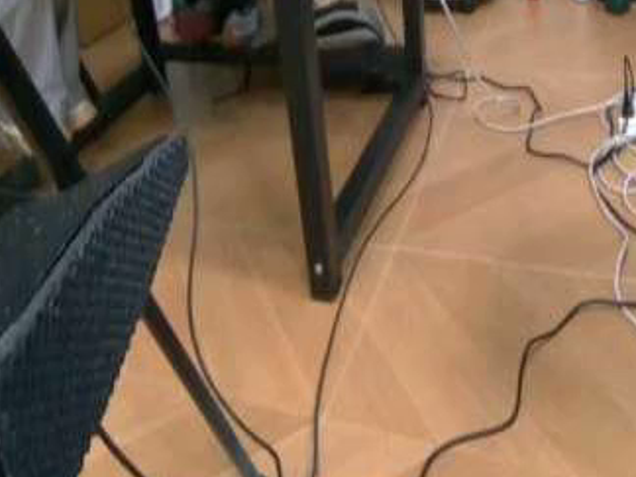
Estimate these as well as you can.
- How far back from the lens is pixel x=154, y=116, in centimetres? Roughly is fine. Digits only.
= 202
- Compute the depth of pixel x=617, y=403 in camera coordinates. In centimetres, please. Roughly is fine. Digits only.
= 98
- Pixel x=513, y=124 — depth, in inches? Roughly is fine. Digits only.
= 65
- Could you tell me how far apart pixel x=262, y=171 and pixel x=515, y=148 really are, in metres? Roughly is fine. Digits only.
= 0.66
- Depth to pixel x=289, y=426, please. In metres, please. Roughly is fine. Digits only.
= 1.06
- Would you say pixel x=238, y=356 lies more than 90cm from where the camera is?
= Yes
